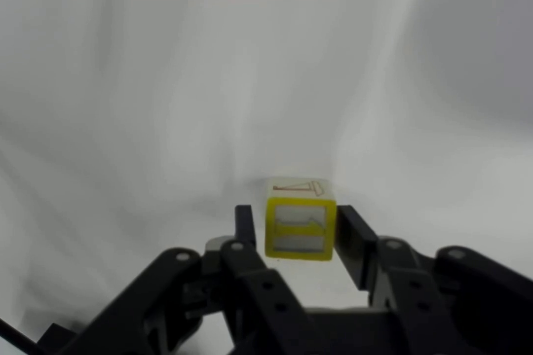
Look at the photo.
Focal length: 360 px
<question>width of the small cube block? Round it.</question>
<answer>About 3 centimeters.</answer>
